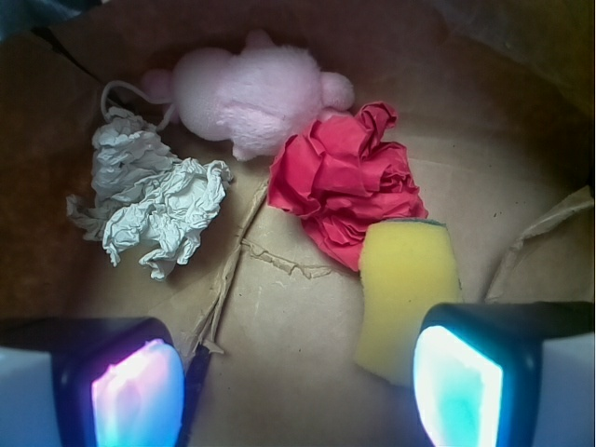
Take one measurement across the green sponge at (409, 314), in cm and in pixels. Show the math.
Real size ≈ 5.5 cm
Opposite edges: (406, 386), (413, 221)
Apparent size = √((413 - 406)² + (386 - 221)²) = 165 px
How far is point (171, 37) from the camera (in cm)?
12.4
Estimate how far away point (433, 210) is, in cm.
13.8
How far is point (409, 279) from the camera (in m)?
0.09
